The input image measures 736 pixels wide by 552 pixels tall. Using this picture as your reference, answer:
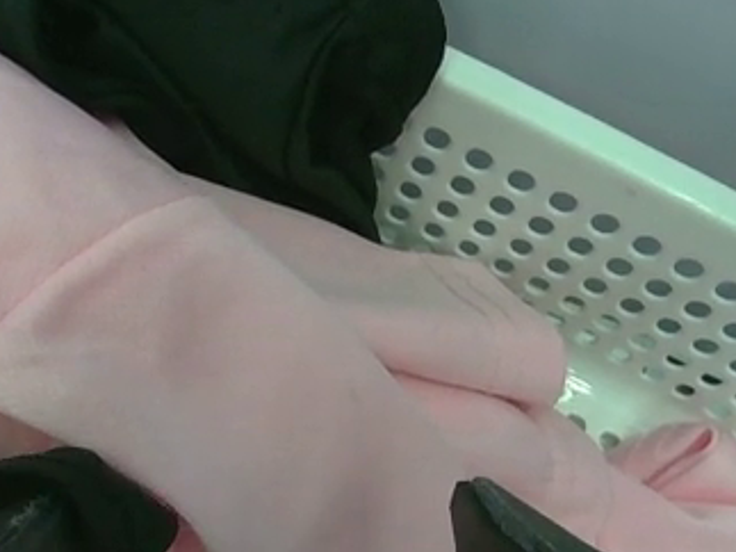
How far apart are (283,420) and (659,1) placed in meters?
0.12

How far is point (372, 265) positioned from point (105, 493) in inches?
4.31

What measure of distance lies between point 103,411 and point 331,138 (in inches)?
3.51

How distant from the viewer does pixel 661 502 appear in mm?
246

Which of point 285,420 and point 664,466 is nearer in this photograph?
point 285,420

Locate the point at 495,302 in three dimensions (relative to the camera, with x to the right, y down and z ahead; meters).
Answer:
(0.032, 0.007, 0.237)

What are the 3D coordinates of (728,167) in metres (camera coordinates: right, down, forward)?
(0.086, -0.025, 0.230)

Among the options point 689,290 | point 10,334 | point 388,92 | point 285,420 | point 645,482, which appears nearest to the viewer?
point 10,334

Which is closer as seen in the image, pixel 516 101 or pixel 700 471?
pixel 516 101

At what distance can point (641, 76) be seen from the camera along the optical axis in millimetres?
220

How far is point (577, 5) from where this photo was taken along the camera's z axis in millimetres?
210

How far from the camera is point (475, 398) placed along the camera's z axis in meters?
0.22

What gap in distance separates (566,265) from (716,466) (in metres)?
0.07

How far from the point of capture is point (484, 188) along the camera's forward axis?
0.24m

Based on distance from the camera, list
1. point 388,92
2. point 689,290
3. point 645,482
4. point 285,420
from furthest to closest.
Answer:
point 645,482, point 689,290, point 388,92, point 285,420

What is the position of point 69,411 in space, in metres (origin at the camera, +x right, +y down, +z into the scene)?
(-0.051, 0.023, 0.148)

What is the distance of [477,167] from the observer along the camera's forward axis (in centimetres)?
23.4

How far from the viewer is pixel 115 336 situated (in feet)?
0.51

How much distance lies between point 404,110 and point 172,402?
0.290ft

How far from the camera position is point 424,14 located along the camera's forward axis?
194mm

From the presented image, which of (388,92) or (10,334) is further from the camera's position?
(388,92)

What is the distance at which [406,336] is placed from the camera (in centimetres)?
21.4

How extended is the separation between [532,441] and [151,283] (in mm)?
109
